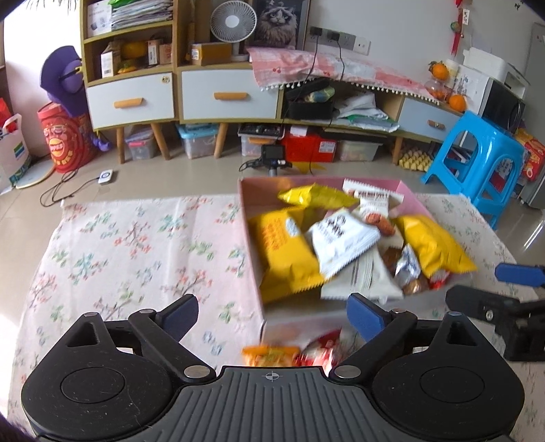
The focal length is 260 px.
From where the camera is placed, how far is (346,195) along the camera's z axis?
0.917ft

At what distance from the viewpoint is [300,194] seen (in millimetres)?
298

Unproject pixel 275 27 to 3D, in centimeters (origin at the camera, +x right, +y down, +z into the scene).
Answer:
(1.1, -86.1, 90.1)

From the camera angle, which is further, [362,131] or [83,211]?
[362,131]

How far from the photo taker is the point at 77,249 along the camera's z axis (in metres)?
0.266

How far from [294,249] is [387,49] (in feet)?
4.333

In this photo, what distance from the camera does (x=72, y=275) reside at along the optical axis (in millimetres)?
237

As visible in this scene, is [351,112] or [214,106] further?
[351,112]

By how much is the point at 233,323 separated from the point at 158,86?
0.900 meters

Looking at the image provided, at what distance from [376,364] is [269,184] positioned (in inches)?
11.25

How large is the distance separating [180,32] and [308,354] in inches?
39.88

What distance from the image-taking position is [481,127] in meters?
0.753

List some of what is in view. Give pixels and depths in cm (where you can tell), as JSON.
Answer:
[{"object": "pink cardboard box", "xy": [250, 235]}, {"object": "floral tablecloth", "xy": [135, 245], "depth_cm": 28.4}, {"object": "blurred red-and-orange packet", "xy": [290, 352], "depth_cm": 20.4}]

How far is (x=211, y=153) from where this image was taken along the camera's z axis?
108.3cm

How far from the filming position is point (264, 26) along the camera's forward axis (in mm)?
892

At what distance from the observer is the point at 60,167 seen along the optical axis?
3.008ft

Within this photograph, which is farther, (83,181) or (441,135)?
(441,135)

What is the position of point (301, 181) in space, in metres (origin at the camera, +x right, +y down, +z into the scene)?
(0.038, -0.052, 0.336)
